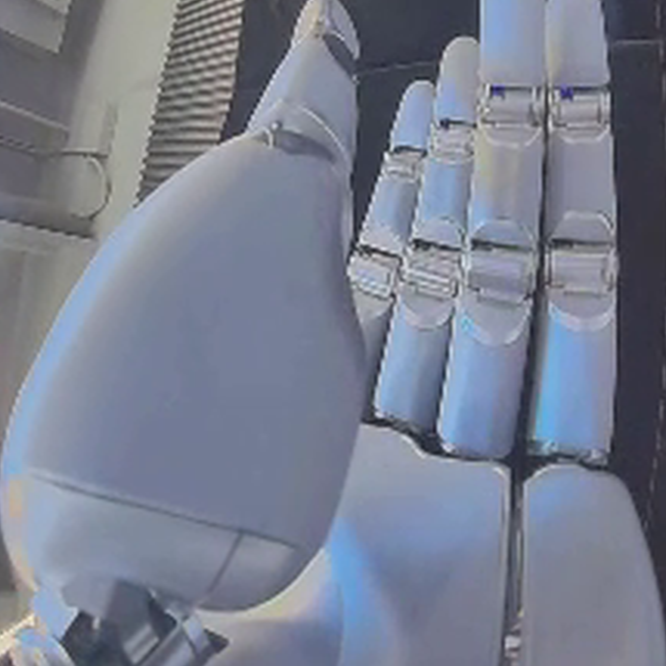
Measured in 3D, the distance from point <633, 317> to point <614, 32> is 1.2 feet.
The estimated depth of point <60, 23> from the camera is 5.2 feet.
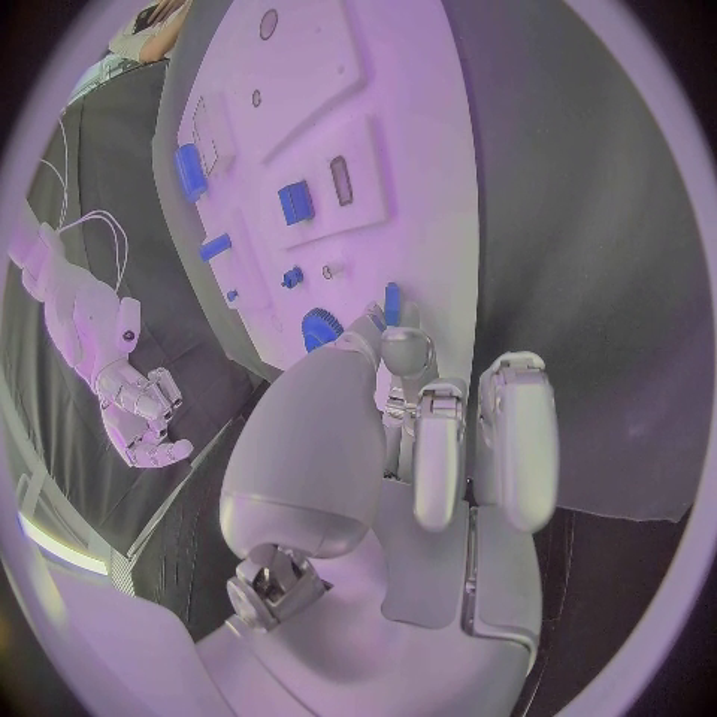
Measured in 3D, the distance from point <230, 427> to point <414, 194> is 4.2 feet.
The estimated depth of point <414, 194> from the camera is 0.3 feet.
